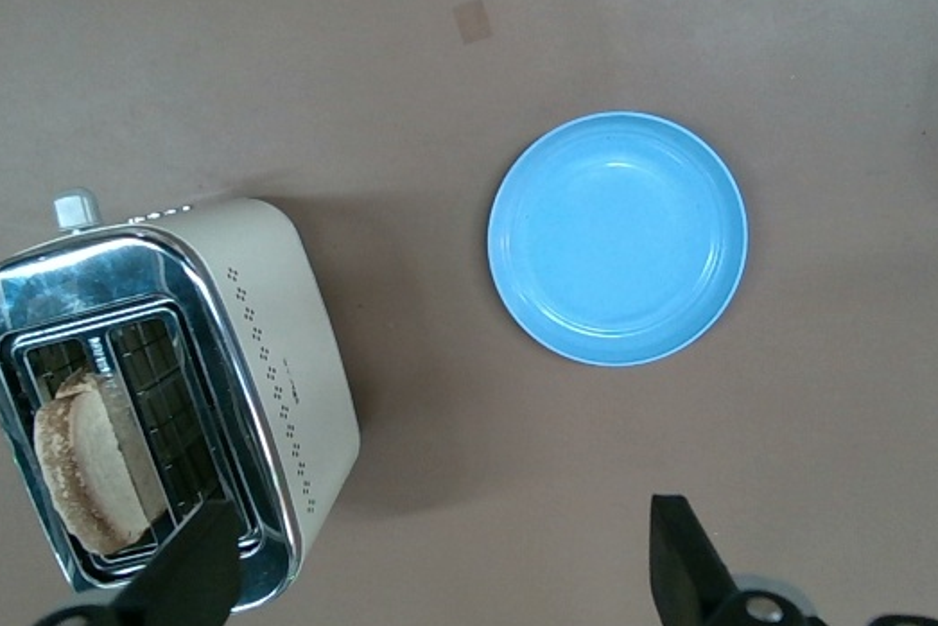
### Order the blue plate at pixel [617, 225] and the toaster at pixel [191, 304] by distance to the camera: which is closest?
The toaster

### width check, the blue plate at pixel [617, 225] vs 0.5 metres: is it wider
Nope

